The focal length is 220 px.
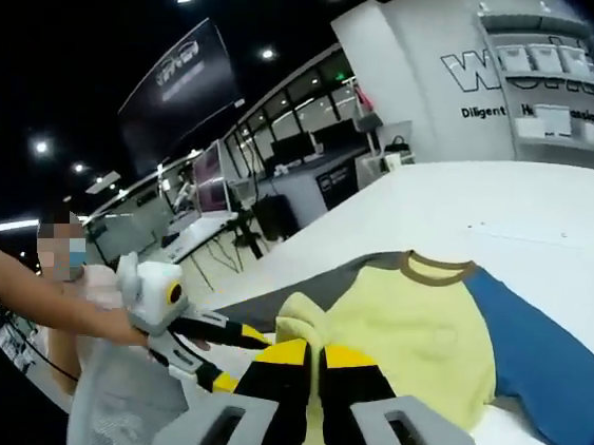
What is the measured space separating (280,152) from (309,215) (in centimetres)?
95.7

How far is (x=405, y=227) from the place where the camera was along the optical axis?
0.478 metres

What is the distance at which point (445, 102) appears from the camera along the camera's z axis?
1.784 metres

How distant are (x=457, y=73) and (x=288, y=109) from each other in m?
3.380

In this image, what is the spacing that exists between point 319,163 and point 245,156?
4.375 meters

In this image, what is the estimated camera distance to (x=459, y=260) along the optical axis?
301 mm

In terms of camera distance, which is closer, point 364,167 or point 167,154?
point 167,154

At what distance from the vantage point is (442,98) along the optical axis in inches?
70.20

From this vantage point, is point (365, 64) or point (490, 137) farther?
point (365, 64)

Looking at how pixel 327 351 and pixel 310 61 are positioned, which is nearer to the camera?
pixel 327 351

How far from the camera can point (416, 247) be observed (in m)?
0.394

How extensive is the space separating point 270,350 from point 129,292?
0.602 feet

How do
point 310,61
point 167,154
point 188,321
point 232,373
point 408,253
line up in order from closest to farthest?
point 188,321 < point 232,373 < point 408,253 < point 167,154 < point 310,61

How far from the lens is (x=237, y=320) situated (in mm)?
402

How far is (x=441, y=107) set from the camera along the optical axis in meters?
1.842

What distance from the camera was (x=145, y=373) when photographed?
249mm

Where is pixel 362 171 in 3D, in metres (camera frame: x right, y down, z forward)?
(0.699, -0.560, 2.298)

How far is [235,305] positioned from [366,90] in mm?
2647

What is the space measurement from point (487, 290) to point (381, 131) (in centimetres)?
249.1

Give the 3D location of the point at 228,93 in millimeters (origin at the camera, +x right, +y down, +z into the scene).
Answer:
(-190, -354, 515)

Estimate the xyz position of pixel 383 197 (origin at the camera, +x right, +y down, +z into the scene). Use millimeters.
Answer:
(289, -86, 707)

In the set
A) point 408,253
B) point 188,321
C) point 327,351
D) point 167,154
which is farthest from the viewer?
point 167,154

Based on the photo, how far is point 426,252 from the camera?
363 millimetres
